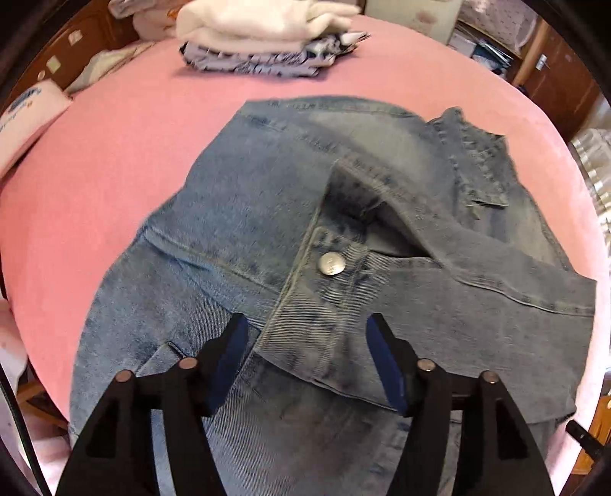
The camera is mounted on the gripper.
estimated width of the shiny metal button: 1.9 centimeters
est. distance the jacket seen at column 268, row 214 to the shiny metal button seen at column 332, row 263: 6.3 centimeters
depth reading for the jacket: 18.3 centimeters
